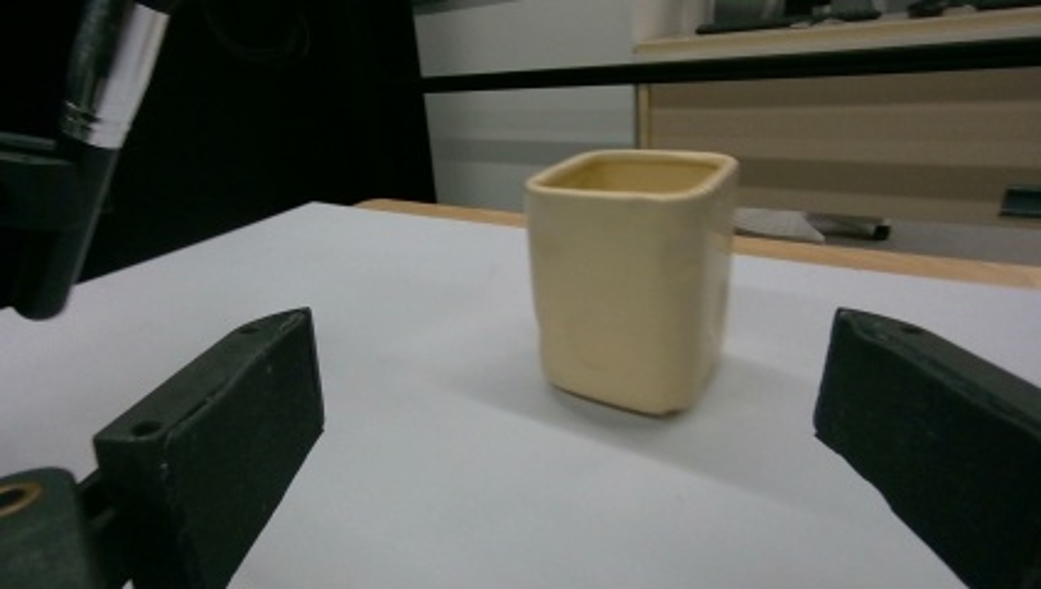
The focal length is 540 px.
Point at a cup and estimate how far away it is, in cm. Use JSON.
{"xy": [629, 207], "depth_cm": 20.7}
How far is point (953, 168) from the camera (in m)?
1.14
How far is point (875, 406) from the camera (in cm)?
8.0
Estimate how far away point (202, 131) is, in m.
1.36
